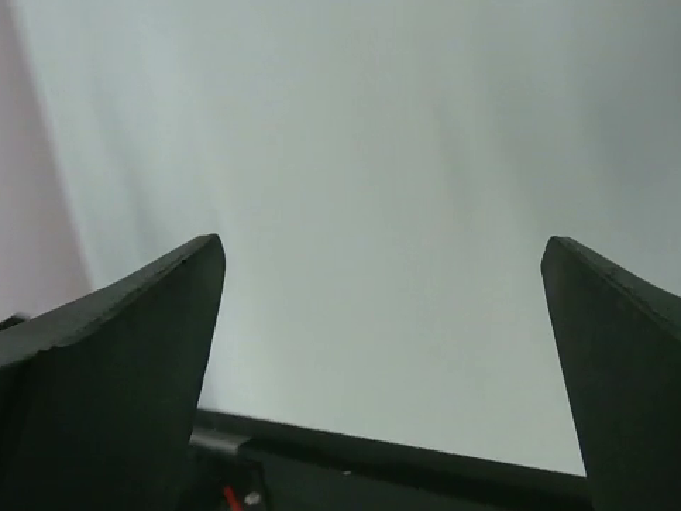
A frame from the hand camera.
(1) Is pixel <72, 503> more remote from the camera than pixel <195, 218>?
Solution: no
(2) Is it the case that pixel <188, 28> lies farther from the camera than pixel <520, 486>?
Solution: yes
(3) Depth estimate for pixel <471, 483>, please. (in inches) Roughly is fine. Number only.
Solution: 14
